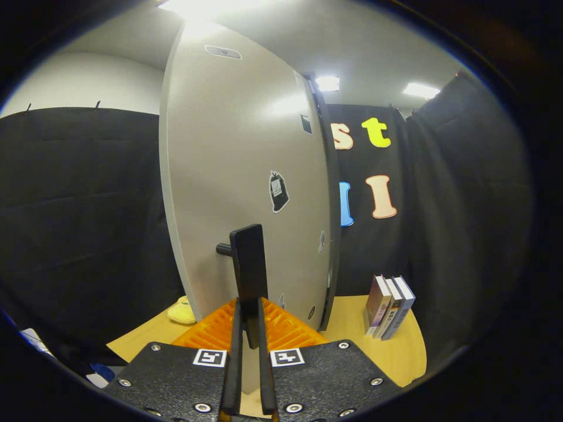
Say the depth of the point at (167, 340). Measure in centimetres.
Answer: Approx. 47.1 centimetres
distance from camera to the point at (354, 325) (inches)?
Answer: Approx. 22.9 inches
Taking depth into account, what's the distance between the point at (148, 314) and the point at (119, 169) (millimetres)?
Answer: Approx. 1118 millimetres
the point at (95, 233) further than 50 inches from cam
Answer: No
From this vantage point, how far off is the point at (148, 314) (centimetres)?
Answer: Approx. 86.5 centimetres
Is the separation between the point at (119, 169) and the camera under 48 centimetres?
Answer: No
